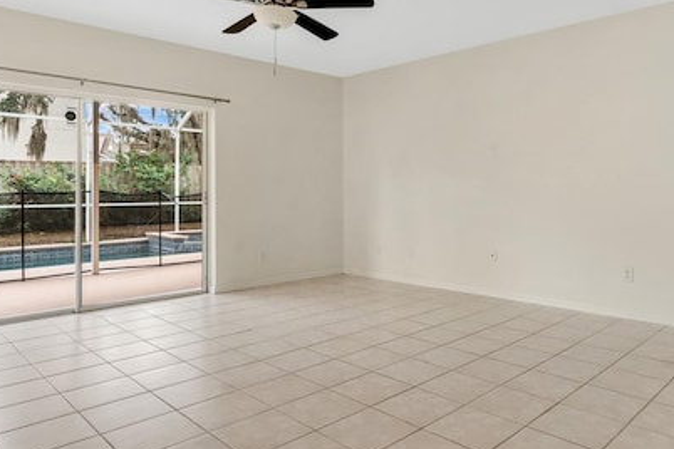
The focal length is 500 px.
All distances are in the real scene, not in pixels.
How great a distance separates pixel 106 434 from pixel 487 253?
3.83 meters

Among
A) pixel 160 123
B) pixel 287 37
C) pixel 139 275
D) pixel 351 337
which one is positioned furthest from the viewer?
pixel 139 275

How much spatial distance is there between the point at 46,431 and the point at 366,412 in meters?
1.56

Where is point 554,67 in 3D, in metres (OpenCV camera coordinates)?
(2.12, -1.52, 4.54)

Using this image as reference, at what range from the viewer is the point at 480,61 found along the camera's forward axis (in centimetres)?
520

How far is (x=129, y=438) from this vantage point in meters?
2.63

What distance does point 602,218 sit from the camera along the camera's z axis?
4.28m

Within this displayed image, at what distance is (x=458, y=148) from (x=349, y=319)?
2289mm

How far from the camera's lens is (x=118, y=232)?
658 cm

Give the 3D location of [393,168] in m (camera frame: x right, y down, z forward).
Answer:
(0.74, -0.72, 6.30)

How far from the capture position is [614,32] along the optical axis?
4069 mm

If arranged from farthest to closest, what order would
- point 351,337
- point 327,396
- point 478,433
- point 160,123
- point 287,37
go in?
point 160,123 → point 287,37 → point 351,337 → point 327,396 → point 478,433

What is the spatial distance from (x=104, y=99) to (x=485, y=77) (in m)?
3.87

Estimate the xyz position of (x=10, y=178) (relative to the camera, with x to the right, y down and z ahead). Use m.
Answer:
(-3.20, -0.49, 5.50)

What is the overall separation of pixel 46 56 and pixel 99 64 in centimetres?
43

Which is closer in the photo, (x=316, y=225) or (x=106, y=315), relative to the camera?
(x=106, y=315)

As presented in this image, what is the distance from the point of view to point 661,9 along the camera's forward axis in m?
3.75

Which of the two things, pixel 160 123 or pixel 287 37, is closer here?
pixel 287 37

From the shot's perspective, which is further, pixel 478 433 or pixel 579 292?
pixel 579 292

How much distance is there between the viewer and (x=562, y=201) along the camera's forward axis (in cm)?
457

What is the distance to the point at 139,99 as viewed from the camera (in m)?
5.38

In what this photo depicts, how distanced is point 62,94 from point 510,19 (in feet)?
13.8

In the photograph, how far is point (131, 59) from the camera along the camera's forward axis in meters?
5.22
